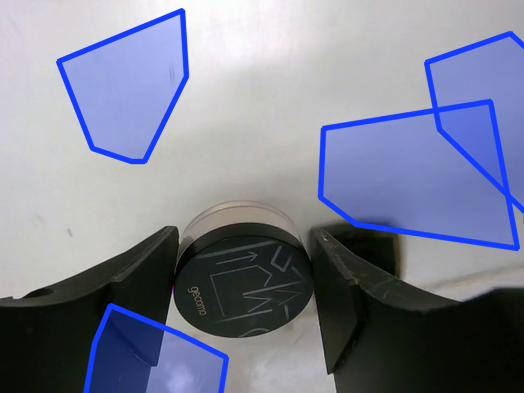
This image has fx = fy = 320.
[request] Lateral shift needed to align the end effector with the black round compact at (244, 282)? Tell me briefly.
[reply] 0.1 cm right, more or less.
